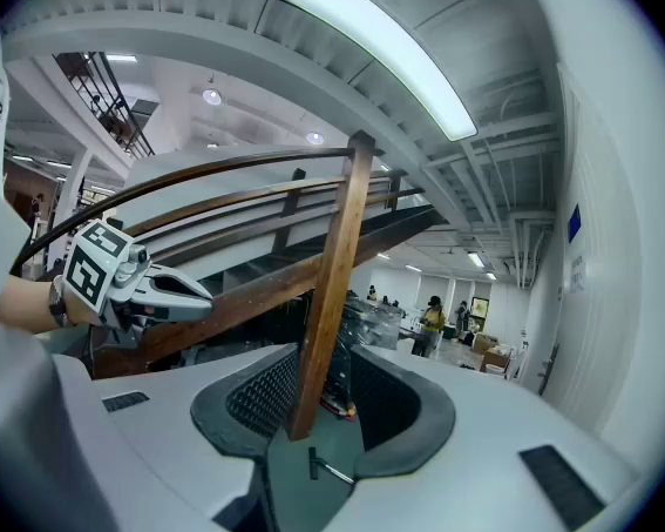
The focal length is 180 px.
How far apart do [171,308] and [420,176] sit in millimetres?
1936

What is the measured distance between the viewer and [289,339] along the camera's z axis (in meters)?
1.530

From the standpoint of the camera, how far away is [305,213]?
0.989 metres

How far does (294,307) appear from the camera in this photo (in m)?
1.578

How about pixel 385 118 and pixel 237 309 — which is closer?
pixel 237 309

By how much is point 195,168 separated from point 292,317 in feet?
4.392

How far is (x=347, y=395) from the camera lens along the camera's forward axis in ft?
4.873

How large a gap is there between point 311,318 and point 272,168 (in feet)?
6.920

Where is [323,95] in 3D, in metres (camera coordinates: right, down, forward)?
(-0.049, -1.085, 0.854)

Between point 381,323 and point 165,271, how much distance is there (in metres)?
1.585

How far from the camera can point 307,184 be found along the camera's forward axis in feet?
3.182

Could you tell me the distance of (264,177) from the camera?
2.127 metres

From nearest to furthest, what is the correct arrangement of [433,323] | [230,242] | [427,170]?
1. [230,242]
2. [427,170]
3. [433,323]

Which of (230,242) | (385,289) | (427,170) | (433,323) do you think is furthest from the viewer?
(385,289)

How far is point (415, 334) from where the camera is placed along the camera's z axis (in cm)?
300.2

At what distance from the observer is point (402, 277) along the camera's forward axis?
486.3 centimetres

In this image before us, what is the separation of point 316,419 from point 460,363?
14.620ft

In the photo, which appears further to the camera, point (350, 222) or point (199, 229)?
point (199, 229)

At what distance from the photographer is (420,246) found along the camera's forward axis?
3963 mm

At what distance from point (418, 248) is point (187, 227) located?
444.0cm

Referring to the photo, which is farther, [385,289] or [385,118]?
[385,289]

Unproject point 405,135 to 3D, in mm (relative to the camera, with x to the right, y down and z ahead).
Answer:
(649, -1131, 1271)

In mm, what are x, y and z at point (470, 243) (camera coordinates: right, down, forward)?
(2922, -442, 3195)
